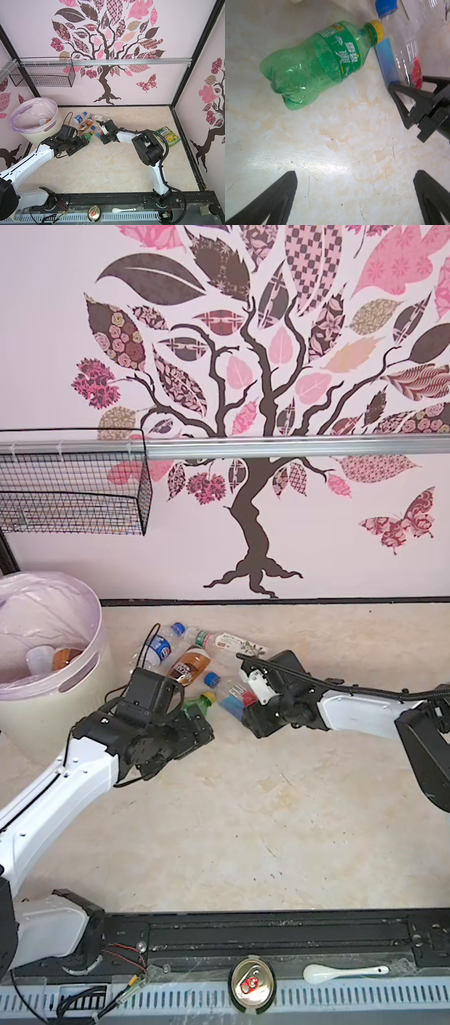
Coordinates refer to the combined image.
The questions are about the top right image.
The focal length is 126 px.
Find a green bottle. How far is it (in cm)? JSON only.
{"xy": [312, 64], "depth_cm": 13.0}
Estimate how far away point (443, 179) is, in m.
0.414
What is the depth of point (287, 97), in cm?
12.7
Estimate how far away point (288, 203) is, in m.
0.087
